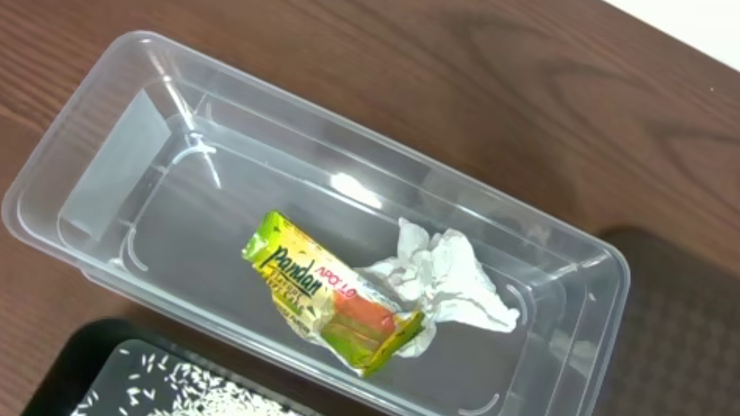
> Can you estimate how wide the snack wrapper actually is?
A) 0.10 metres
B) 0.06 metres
B
